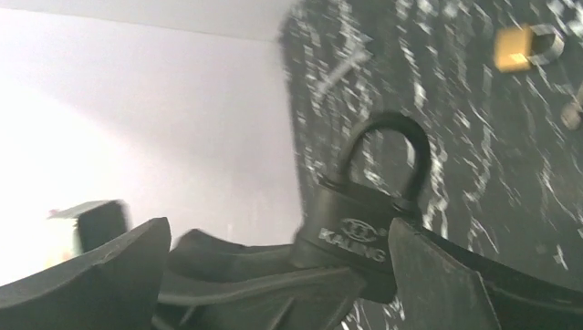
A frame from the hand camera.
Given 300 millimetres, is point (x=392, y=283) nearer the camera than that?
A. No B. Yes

B

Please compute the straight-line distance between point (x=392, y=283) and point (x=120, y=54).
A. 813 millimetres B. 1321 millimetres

A

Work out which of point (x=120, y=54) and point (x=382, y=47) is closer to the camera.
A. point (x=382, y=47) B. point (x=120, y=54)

A

